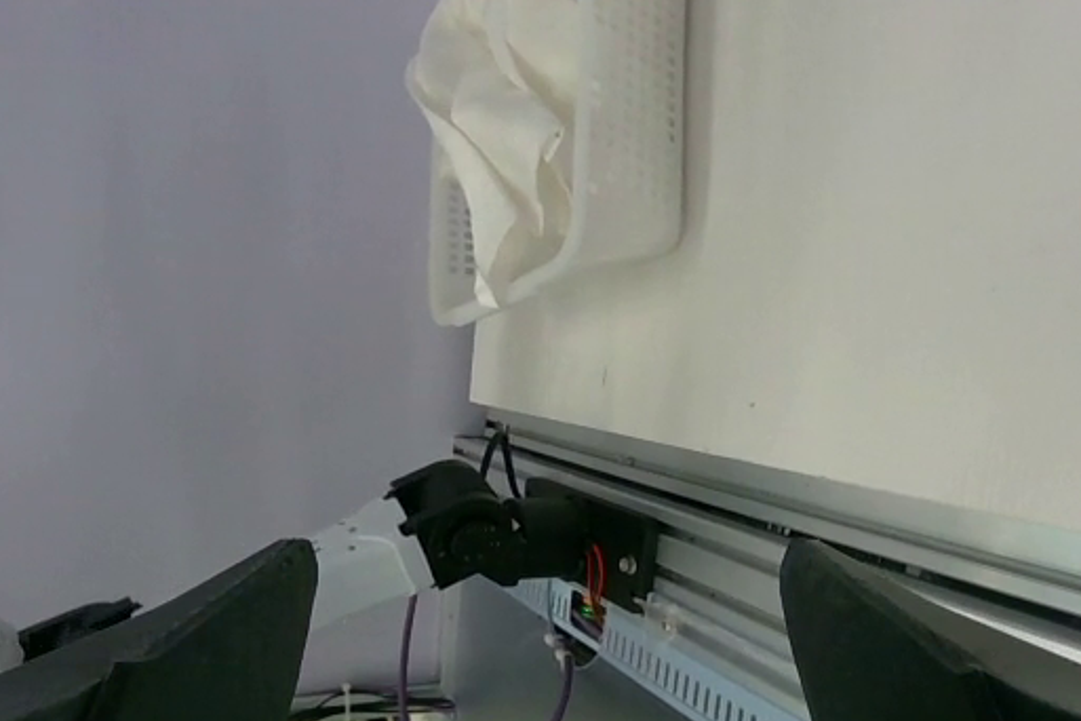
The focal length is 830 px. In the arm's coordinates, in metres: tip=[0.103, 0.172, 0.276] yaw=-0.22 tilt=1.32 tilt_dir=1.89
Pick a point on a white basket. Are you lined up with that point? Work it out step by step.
White basket: at (629, 102)
Going straight down, the gripper lands: right of the picture
Offset right in the picture ≈ -0.275 m
Offset up in the picture ≈ 0.277 m
Picture right, in the arm's axes = (cos(yaw), sin(yaw)) = (cos(-0.22), sin(-0.22)) = (0.976, -0.218)
Picture up, in the arm's axes = (-sin(yaw), cos(yaw)) = (0.218, 0.976)
Move = offset right * picture right + offset up * picture up = -0.275 * (0.976, -0.218) + 0.277 * (0.218, 0.976) = (-0.208, 0.330) m
Target = tip + move = (0.103, 0.172) + (-0.208, 0.330) = (-0.105, 0.502) m
Distance to move = sqrt((-0.208)^2 + 0.330^2) = 0.390 m
Lined up (within 0.02 m)? 0.390 >= 0.02, so no
